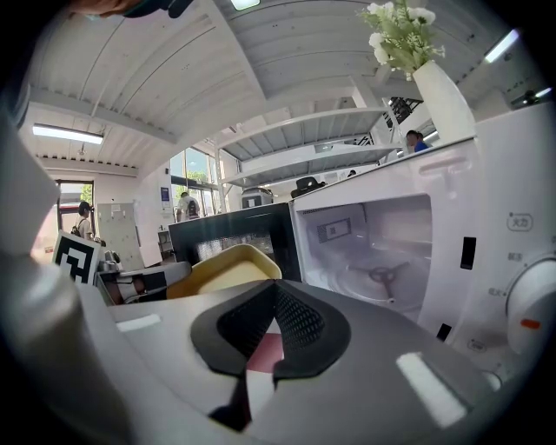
How far back from the lens is pixel (344, 109)? Round it.
It's about 96 centimetres away.

Pixel (351, 120) and pixel (344, 109): distance? Round it.
Close to 20 centimetres.

Which sits closer to the camera, pixel (261, 258) or pixel (280, 140), in this frame?
That's pixel (261, 258).

Can you tell how far pixel (351, 120) is from the camera? Round it.
Estimated at 109 centimetres.

which is nearer, pixel (164, 224) or pixel (307, 216)
That would be pixel (307, 216).

For this image, determine the depth of pixel (363, 272). Round it.
Around 26 centimetres.

